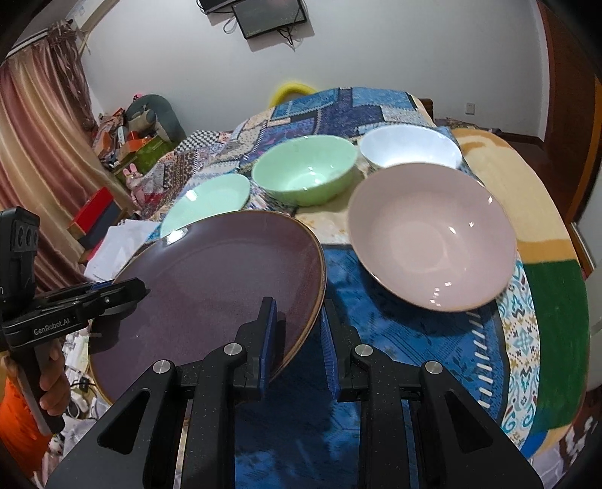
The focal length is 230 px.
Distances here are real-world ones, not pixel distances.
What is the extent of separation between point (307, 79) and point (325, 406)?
1.619 meters

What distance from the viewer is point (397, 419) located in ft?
0.146

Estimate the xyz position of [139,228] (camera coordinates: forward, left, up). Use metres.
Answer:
(0.701, 0.554, 0.078)

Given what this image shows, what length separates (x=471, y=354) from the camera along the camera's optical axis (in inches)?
4.96

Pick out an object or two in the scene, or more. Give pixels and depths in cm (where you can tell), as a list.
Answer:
- curtain (41, 150)
- purple plate (225, 286): 16.6 cm
- pink bowl (429, 233): 21.2 cm

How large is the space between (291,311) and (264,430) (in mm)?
101

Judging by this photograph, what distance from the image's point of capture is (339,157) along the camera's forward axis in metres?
0.314

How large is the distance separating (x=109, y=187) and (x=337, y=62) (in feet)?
6.032

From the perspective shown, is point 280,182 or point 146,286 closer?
point 146,286

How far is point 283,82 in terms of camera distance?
124.1cm

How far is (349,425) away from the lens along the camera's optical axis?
0.406 ft

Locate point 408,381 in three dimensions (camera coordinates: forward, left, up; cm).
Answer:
(6.3, -3.9, -4.4)

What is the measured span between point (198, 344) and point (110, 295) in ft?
0.306

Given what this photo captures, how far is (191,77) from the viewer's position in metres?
1.203

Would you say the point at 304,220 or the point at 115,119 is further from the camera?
the point at 115,119

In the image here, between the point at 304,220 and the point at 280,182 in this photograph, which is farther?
the point at 280,182

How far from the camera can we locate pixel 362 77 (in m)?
1.138

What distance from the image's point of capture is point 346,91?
2.139 ft
